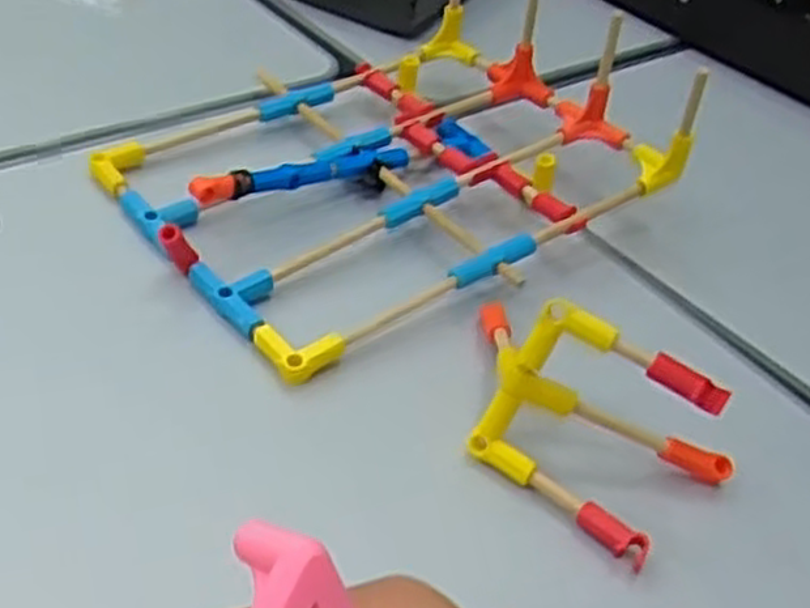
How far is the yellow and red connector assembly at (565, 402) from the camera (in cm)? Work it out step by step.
Opposite edges: (480, 308), (728, 480)
Actual span: about 10.3 cm
Apparent span = sqrt((728 - 480)^2 + (480 - 308)^2) = 302 px
Focal length: about 970 px
Depth = focal length * actual span / apparent span = 970 * 10.3 / 302 = 33.1 cm
